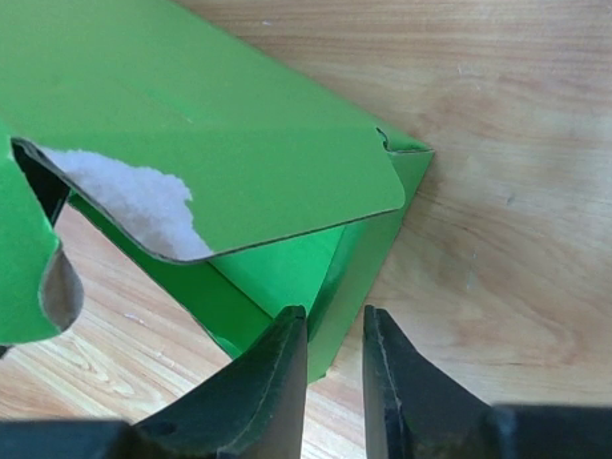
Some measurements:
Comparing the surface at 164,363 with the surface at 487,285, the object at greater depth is the surface at 164,363.
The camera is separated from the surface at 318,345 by 16 centimetres.
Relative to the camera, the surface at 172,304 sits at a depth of 23 centimetres.
